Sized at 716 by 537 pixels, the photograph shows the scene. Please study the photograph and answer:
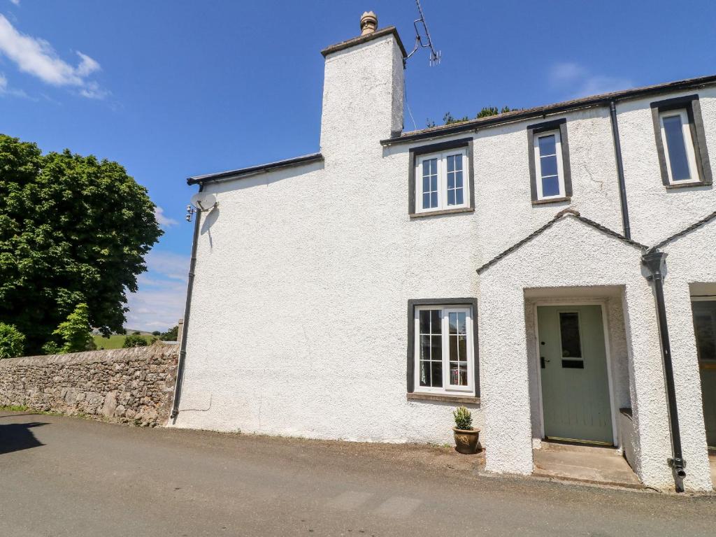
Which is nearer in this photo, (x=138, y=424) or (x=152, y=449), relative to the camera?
(x=152, y=449)

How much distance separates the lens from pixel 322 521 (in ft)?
13.8

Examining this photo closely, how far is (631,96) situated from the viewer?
279 inches

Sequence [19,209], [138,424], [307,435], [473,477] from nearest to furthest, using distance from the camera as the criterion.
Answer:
[473,477]
[307,435]
[138,424]
[19,209]

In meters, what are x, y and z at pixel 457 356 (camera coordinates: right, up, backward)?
(1.87, -1.66, -7.48)

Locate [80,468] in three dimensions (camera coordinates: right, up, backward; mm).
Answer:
(-4412, -3169, -6336)

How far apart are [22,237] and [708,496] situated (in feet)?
70.9

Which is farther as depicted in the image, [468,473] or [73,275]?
[73,275]

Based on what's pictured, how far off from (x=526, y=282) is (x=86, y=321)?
16.0 m

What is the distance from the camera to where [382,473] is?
19.5ft

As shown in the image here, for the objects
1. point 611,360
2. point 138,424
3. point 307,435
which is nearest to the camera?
point 611,360

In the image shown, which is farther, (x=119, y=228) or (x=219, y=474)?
(x=119, y=228)

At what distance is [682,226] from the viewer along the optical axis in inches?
253

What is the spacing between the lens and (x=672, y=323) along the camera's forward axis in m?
5.25

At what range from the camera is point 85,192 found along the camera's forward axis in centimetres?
1791

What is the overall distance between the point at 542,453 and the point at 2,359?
18.1 m

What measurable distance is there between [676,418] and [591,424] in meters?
1.96

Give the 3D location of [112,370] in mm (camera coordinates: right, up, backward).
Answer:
(-6830, -2855, -11125)

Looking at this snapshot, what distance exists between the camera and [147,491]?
17.2 feet

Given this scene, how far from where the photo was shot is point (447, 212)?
26.1ft

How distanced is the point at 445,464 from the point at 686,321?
390 cm

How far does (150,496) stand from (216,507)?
106cm

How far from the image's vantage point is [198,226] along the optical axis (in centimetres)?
1093
